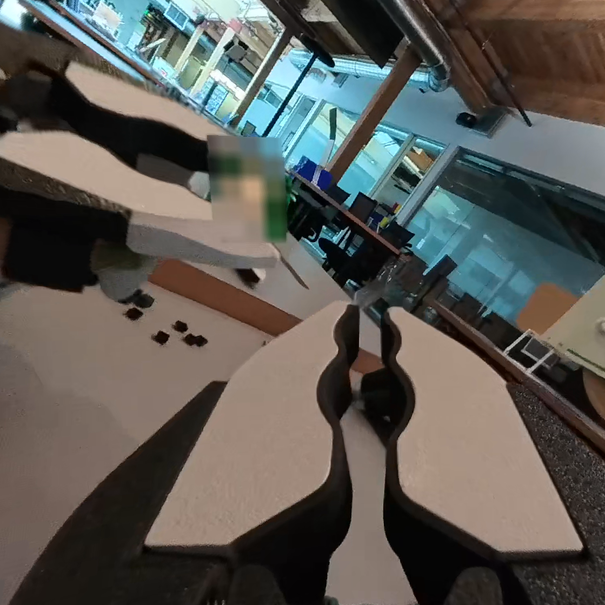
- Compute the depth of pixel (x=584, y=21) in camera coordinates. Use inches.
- 129.3 in or so.
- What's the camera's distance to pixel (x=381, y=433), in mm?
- It's about 417 mm away.
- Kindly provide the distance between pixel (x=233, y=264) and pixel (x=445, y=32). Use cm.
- I'd say 592.0 cm.
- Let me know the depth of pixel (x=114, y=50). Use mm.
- Around 3307 mm.
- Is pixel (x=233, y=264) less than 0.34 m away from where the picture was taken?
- yes
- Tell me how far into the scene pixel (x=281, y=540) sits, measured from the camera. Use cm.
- Around 6.3 cm.
